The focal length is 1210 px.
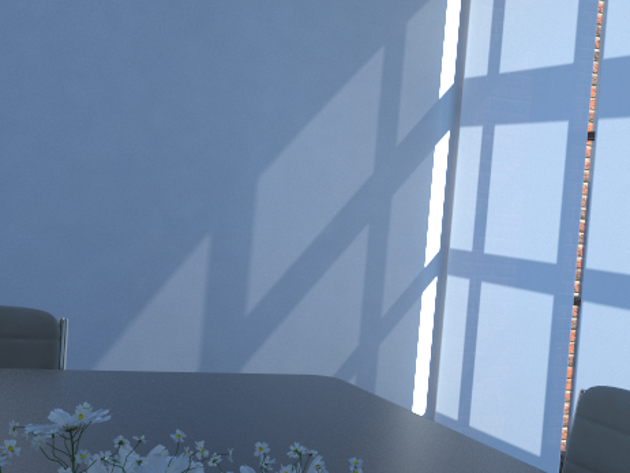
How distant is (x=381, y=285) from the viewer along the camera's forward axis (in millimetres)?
6123

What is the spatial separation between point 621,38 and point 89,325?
2699mm

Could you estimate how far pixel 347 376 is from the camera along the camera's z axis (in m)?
6.09

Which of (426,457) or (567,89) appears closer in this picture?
(426,457)

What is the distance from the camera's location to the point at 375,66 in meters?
6.04

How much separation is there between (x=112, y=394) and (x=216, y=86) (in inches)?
132

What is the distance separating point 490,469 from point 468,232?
389cm

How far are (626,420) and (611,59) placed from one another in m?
2.78

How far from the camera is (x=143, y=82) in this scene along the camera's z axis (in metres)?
5.66

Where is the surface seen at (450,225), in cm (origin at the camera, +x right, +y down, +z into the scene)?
(70, -6, 623)

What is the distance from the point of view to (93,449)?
206 centimetres

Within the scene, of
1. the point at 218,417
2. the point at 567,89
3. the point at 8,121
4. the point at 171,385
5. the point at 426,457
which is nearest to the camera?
the point at 426,457

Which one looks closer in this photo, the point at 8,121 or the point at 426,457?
the point at 426,457

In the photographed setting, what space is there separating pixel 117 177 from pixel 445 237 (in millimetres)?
1694

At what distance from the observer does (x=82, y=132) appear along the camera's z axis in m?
5.59

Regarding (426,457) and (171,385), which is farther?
(171,385)

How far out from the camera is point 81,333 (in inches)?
222

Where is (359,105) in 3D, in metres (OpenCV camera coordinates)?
(0.22, -0.65, 6.03)

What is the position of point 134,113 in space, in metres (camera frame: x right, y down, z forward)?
(-0.82, -0.57, 5.66)

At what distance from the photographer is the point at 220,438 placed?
2218mm

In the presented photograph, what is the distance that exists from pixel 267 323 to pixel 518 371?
1277 millimetres

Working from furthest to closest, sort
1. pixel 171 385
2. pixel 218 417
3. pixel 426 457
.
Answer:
pixel 171 385, pixel 218 417, pixel 426 457

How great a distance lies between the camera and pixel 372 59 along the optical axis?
6037 mm
